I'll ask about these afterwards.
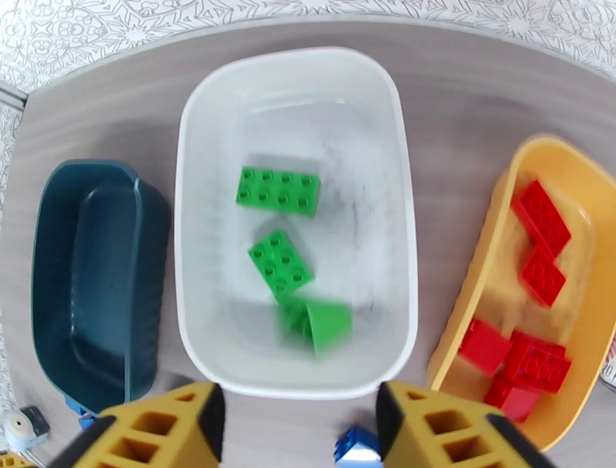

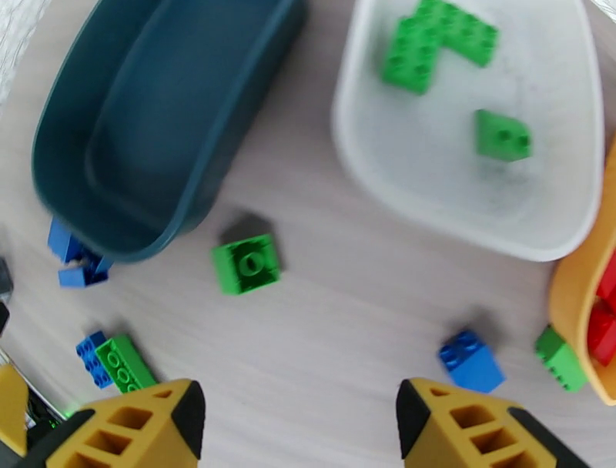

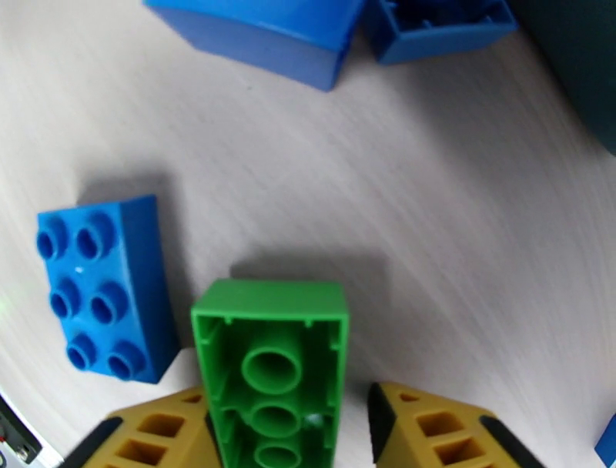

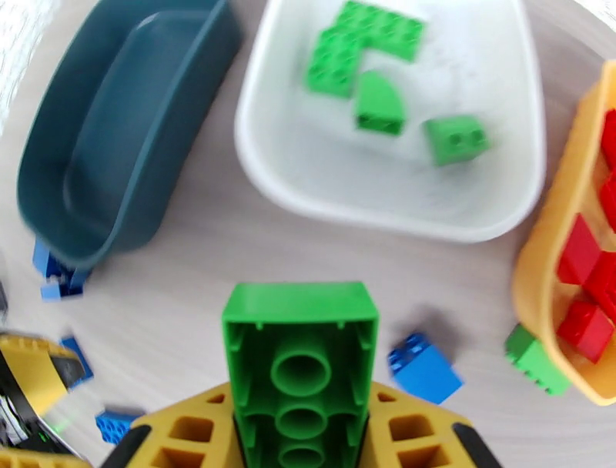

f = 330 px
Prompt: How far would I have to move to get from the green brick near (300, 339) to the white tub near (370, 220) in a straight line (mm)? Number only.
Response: 88

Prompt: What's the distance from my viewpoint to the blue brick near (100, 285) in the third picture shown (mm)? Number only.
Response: 65

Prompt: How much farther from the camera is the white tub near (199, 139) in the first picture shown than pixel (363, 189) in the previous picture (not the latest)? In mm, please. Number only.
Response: 161

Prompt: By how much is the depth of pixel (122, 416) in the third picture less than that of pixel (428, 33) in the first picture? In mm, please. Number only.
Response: 204

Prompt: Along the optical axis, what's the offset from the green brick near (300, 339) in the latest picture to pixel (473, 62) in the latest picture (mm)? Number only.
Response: 127

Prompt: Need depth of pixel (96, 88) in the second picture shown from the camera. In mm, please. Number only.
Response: 205

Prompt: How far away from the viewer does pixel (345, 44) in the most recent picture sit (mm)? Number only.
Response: 191

